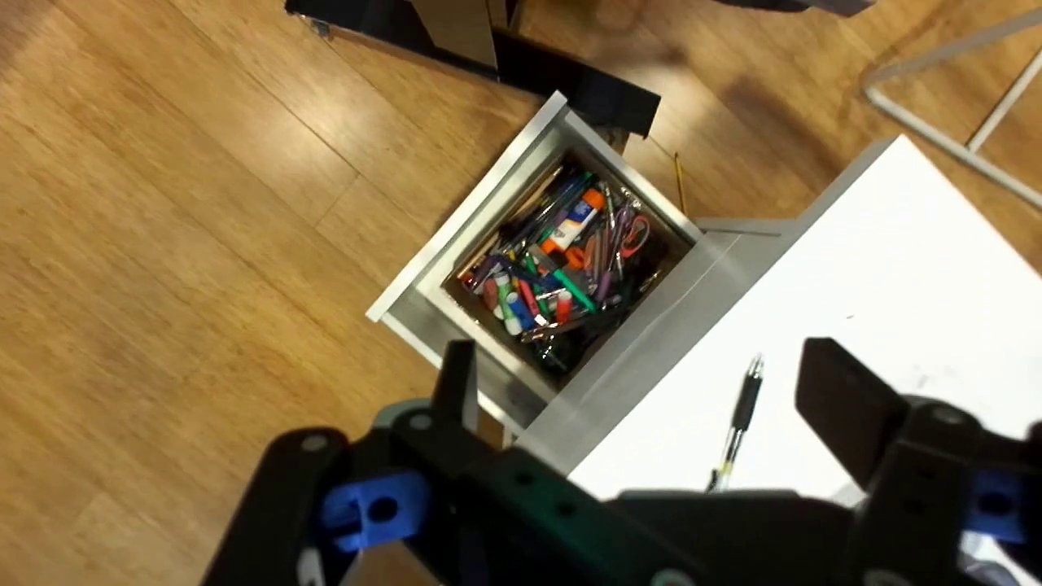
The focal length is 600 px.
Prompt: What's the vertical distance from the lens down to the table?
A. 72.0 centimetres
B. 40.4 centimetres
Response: B

